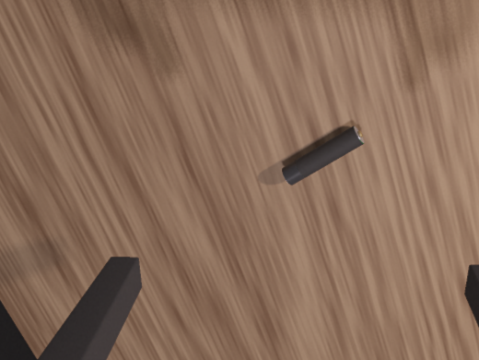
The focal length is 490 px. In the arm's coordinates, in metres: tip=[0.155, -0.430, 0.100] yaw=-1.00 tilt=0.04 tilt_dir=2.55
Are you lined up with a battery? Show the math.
Battery: at (322, 155)
Spot straight below the gripper: (315, 135)
Gap right in the picture ~ 0.004 m
Gap up in the picture ~ -0.006 m
Picture right, in the arm's axes = (cos(yaw), sin(yaw)) = (cos(-1.00), sin(-1.00)) = (0.540, -0.841)
Picture up, in the arm's axes = (-sin(yaw), cos(yaw)) = (0.841, 0.540)
Move = gap right * picture right + gap up * picture up = 0.004 * (0.540, -0.841) + (-0.006) * (0.841, 0.540) = (-0.003, -0.007) m
Target = tip + move = (0.155, -0.430) + (-0.003, -0.007) = (0.152, -0.437) m
Length of the move = sqrt((-0.003)**2 + (-0.007)**2) = 0.008 m
Lined up (within 0.02 m)? 0.008 < 0.02, so yes
